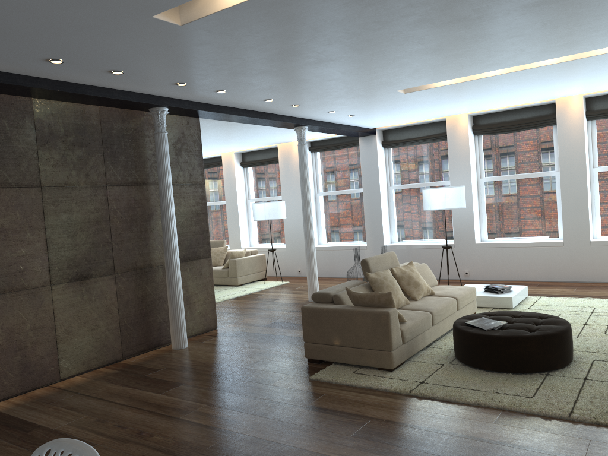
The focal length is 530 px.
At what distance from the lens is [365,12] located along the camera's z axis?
12.7 ft

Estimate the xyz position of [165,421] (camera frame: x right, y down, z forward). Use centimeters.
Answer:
(-110, 153, 416)

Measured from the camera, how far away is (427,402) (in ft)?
13.6

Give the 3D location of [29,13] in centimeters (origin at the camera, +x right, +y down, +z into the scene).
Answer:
(-178, -139, 342)

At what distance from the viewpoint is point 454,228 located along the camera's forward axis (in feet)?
31.9

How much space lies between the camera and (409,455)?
3.32 meters

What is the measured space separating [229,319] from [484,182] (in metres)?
5.27

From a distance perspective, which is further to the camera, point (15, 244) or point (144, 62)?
point (15, 244)

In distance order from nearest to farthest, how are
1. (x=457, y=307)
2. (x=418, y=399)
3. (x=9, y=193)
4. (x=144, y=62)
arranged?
(x=418, y=399) < (x=144, y=62) < (x=9, y=193) < (x=457, y=307)

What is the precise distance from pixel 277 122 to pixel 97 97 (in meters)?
3.10

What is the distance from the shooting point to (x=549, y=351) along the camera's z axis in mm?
4509

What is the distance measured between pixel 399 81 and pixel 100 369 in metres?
4.74

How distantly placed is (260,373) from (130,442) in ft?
5.25

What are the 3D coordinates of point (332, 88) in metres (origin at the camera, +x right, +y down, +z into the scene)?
(0.34, -1.69, 6.37)

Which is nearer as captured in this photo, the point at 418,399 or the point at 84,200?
the point at 418,399

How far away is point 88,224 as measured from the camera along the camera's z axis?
575 centimetres

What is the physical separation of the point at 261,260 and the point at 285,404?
7389 millimetres

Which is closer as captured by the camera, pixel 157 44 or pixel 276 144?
pixel 157 44

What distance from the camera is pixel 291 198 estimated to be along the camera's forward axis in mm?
11813

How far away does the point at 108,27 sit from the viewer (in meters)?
3.78

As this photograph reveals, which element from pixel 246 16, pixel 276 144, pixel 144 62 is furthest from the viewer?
pixel 276 144

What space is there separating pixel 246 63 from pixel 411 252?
20.5ft

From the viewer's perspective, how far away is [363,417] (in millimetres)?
3940
